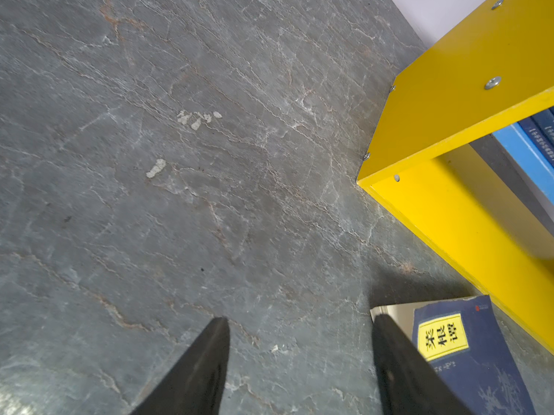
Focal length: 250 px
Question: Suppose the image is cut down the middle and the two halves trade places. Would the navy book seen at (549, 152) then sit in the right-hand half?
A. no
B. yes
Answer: A. no

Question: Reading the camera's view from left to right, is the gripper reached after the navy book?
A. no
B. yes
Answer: A. no

